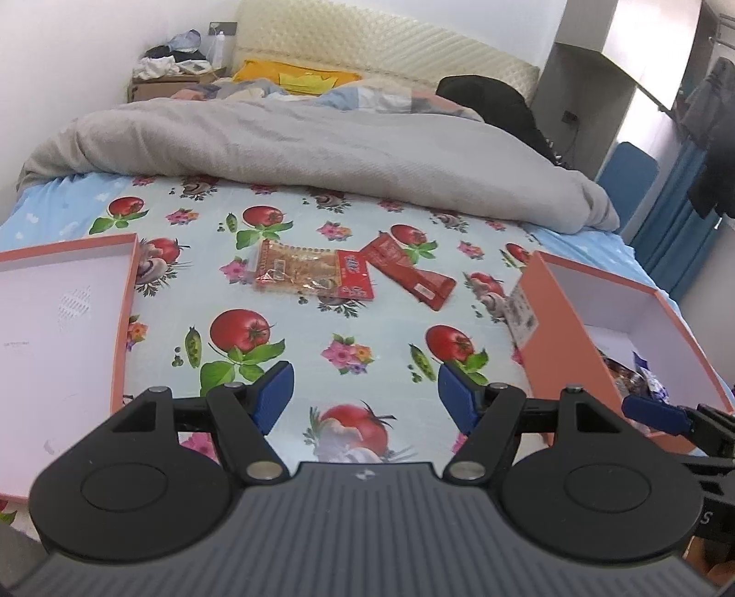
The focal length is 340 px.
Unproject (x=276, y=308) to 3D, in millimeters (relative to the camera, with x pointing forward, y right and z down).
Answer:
(405, -110, 25)

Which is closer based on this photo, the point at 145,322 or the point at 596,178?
the point at 145,322

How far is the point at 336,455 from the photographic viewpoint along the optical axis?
281mm

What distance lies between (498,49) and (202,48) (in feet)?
5.716

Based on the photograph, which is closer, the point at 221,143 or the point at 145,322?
the point at 145,322

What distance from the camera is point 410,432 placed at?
316 mm

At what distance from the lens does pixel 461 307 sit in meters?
0.494

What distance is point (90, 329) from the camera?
291 millimetres

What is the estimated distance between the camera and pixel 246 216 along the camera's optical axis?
535 mm

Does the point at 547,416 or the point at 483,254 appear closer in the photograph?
the point at 547,416

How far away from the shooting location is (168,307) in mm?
355

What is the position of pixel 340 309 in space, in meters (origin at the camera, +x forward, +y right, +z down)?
(0.432, -0.034, 0.028)

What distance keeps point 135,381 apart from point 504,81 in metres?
2.247

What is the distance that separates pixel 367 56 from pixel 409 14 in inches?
15.14

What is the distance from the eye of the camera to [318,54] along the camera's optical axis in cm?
156.1

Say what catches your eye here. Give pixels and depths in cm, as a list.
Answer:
- red packet (408, 271): 50.1 cm

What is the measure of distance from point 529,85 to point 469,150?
1.486m

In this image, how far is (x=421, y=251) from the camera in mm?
583
